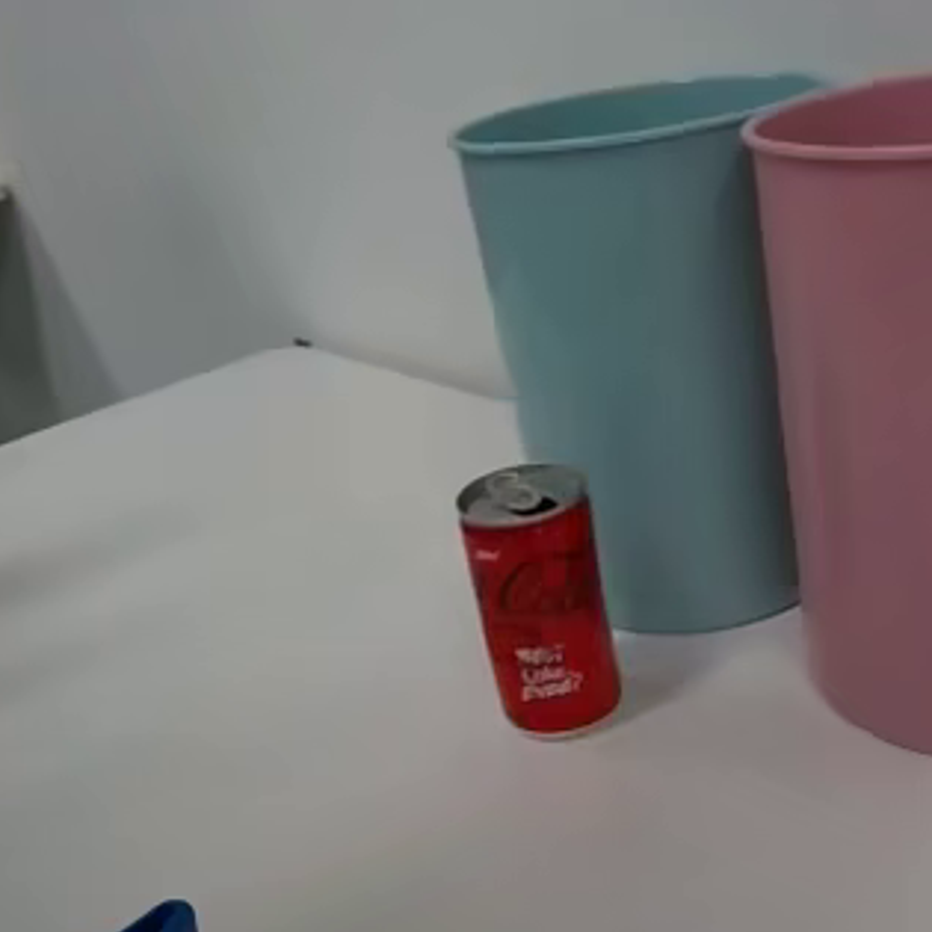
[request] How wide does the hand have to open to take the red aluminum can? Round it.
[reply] 5 cm.
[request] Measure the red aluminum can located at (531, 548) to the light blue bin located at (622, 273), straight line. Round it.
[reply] 12 cm.
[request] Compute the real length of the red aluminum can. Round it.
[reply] 11 cm.
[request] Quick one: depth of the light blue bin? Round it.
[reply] 46 cm.
